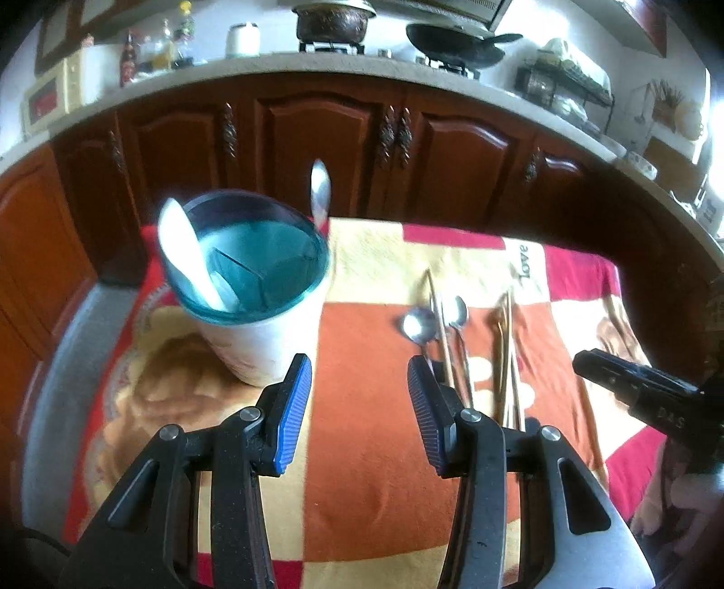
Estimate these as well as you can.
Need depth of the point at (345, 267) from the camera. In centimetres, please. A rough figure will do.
34 centimetres

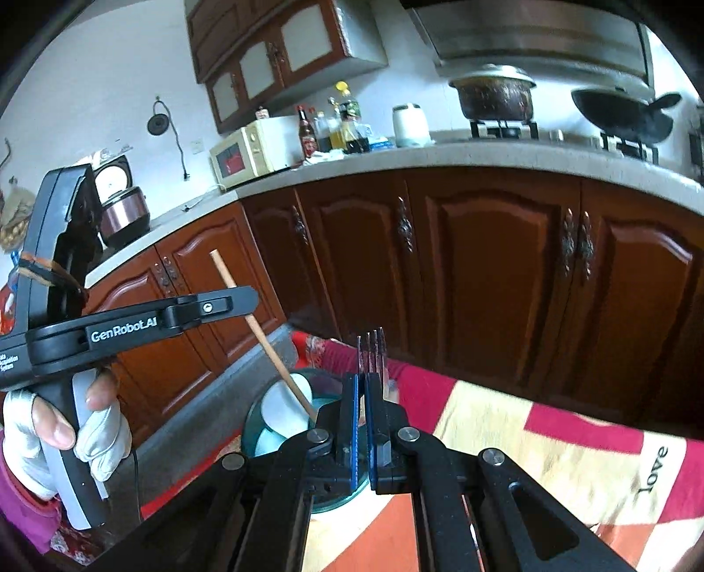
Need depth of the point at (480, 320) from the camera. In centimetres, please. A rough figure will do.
69 centimetres

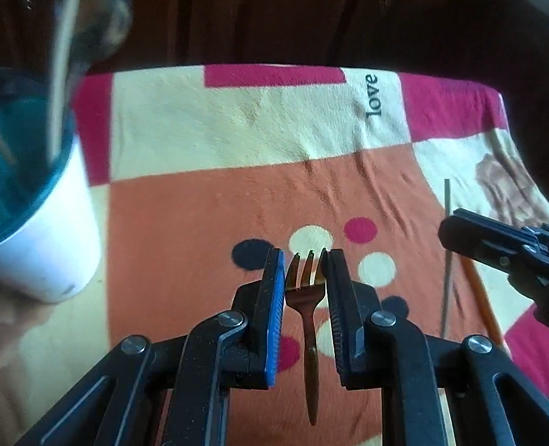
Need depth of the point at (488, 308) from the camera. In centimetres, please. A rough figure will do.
26 centimetres

